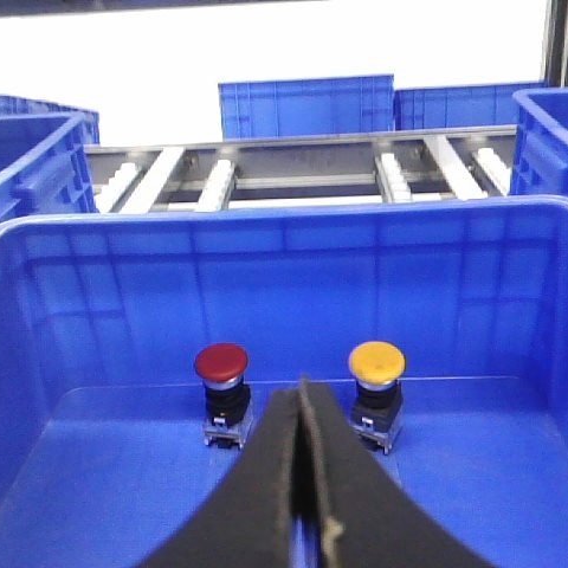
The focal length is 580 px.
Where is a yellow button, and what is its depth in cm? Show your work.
Position in the image: (378, 361)
Edge pixels: (348, 362), (405, 362)
Span in pixels = 405 - 348 = 57 px
Actual span ~ 3.9 cm
Depth = focal length * actual span / span in pixels = 580 * 3.9 / 57 = 39.7 cm
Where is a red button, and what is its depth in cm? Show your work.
Position in the image: (223, 361)
Edge pixels: (195, 362), (247, 362)
Span in pixels = 247 - 195 = 52 px
Actual span ~ 3.8 cm
Depth = focal length * actual span / span in pixels = 580 * 3.8 / 52 = 42.4 cm
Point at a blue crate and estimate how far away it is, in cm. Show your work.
Position in the image: (270, 109)
Edge pixels: (221, 111), (391, 102)
Span in pixels = sqrt((391 - 221)**2 + (111 - 102)**2) = 170 px
Actual span ~ 42.7 cm
Depth = focal length * actual span / span in pixels = 580 * 42.7 / 170 = 145.7 cm
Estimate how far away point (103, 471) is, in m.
0.434
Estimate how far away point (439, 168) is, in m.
0.951
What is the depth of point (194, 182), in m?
1.126
